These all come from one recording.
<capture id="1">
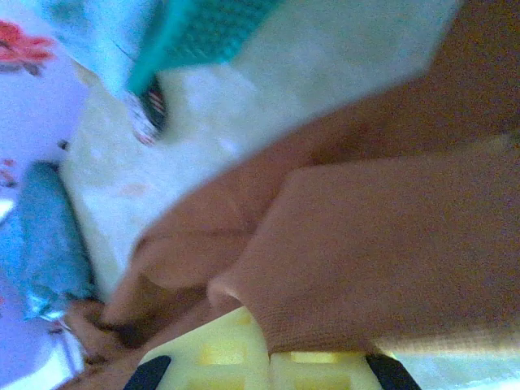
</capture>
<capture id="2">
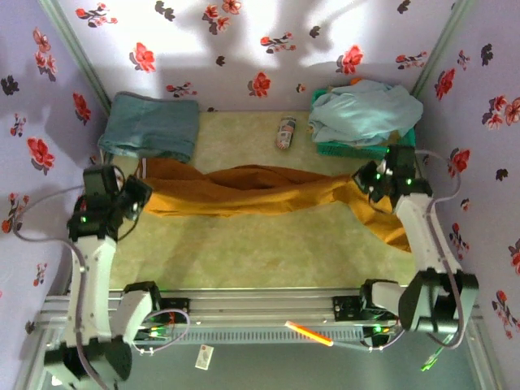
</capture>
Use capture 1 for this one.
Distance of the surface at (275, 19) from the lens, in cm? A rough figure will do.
~27 cm
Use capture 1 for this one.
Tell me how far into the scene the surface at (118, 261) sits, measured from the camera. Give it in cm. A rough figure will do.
~52 cm
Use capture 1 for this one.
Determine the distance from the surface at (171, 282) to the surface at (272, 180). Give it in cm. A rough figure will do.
~19 cm
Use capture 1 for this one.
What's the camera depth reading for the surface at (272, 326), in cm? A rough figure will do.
~7 cm
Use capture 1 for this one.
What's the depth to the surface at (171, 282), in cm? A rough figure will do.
~35 cm
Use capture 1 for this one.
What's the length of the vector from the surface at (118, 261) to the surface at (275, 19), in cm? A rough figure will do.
~44 cm
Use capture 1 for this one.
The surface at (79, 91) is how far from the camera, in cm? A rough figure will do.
~53 cm
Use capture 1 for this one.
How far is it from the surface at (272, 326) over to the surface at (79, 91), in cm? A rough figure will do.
~59 cm
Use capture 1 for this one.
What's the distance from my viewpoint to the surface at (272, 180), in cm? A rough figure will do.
~25 cm
